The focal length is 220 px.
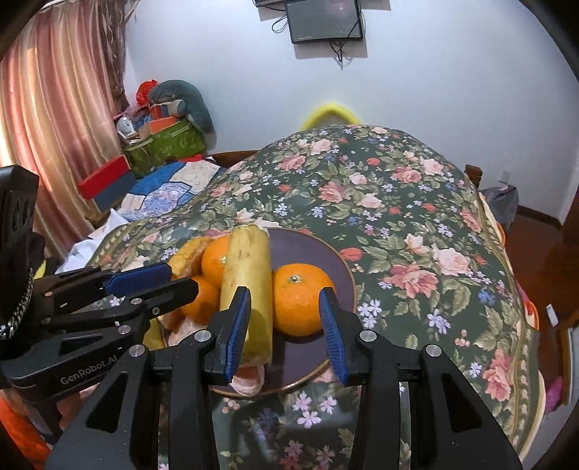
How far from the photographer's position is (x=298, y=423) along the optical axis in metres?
0.12

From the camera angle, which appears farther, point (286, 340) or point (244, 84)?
point (244, 84)

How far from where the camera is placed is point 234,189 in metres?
0.46

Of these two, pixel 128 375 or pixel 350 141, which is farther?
pixel 350 141

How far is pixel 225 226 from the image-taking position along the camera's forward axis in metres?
0.34

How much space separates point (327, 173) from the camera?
404 millimetres

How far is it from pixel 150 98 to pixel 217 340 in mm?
1912

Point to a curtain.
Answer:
[62, 108]

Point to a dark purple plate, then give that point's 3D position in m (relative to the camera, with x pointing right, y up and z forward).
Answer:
(308, 249), at (0.028, -0.010, 0.244)

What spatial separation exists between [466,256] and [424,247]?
0.210 ft

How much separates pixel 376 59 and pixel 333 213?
114.3 cm

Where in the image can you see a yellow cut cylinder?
[250,285]

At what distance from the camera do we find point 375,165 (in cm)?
41.4

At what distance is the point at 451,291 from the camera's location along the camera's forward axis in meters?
0.18

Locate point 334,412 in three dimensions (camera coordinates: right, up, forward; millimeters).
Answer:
(38, -125, 124)

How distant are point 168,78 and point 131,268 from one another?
1.80 m

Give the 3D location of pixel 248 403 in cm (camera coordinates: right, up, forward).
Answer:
(-2.7, -12.7, 13.9)

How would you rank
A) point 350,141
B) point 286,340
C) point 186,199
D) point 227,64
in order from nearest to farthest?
point 286,340 < point 350,141 < point 186,199 < point 227,64

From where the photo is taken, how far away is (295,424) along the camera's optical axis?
121mm

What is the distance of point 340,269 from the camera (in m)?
0.21
